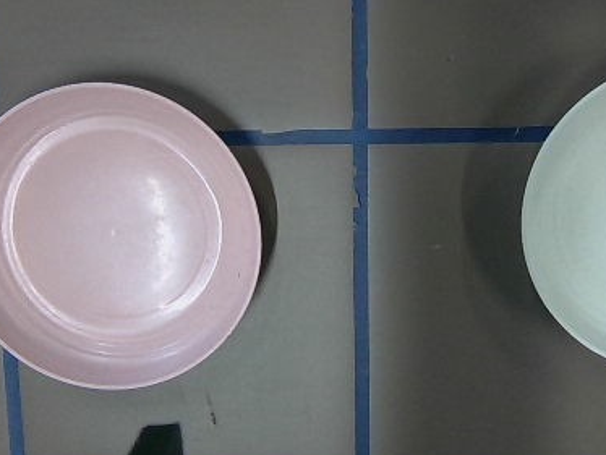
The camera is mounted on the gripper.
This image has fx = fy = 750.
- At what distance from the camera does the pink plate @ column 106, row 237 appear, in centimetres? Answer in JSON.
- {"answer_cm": 51.3}
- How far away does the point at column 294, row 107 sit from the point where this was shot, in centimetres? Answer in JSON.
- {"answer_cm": 48.4}
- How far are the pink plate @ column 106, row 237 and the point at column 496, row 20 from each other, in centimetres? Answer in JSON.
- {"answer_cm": 29.3}
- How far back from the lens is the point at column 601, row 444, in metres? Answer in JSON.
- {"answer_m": 0.519}
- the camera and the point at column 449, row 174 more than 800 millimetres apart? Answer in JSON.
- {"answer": false}
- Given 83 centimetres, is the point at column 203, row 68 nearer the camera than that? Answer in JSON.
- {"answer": true}
